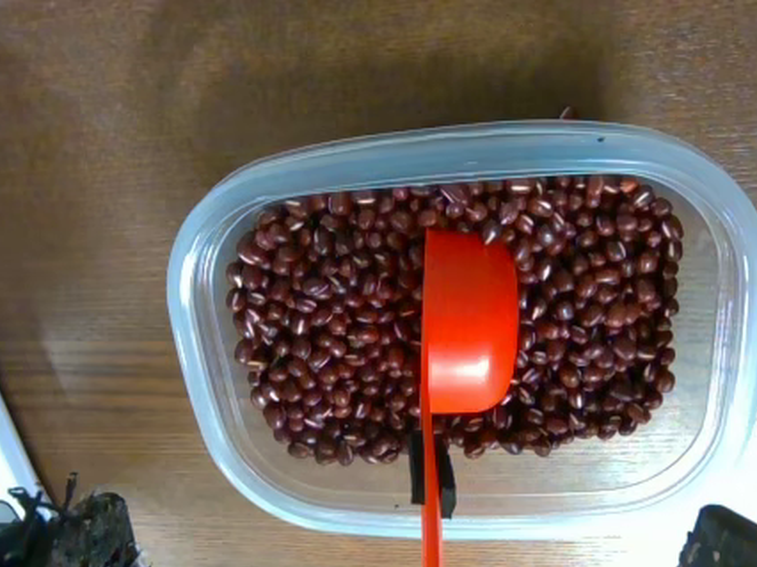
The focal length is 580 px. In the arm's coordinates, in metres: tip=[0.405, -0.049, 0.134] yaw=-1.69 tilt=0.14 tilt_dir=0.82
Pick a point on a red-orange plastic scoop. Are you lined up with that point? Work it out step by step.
Red-orange plastic scoop: at (470, 313)
Going straight down, the gripper lands at: (446, 350)
Gap right in the picture ≈ 0.007 m
Gap up in the picture ≈ 0.011 m
Picture right, in the arm's axes = (cos(yaw), sin(yaw)) = (cos(-1.69), sin(-1.69)) = (-0.119, -0.993)
Picture up, in the arm's axes = (-sin(yaw), cos(yaw)) = (0.993, -0.119)
Move = gap right × picture right + gap up × picture up = 0.007 × (-0.119, -0.993) + 0.011 × (0.993, -0.119) = (0.010, -0.008) m
Target = tip + move = (0.405, -0.049) + (0.010, -0.008) = (0.415, -0.057) m
Length of the move = √(0.010² + (-0.008)²) = 0.013 m
Lined up (within 0.02 m)? 0.013 < 0.02, so yes
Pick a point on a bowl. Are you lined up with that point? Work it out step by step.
Bowl: at (573, 495)
Going straight down, the gripper lands at: (446, 350)
Gap right in the picture ≈ 0.041 m
Gap up in the picture ≈ -0.047 m
Picture right, in the arm's axes = (cos(yaw), sin(yaw)) = (cos(-1.69), sin(-1.69)) = (-0.119, -0.993)
Picture up, in the arm's axes = (-sin(yaw), cos(yaw)) = (0.993, -0.119)
Move = gap right × picture right + gap up × picture up = 0.041 × (-0.119, -0.993) + (-0.047) × (0.993, -0.119) = (-0.052, -0.035) m
Target = tip + move = (0.405, -0.049) + (-0.052, -0.035) = (0.353, -0.084) m
Length of the move = √((-0.052)² + (-0.035)²) = 0.063 m
Lined up (within 0.02 m)? 0.063 ≥ 0.02, so no
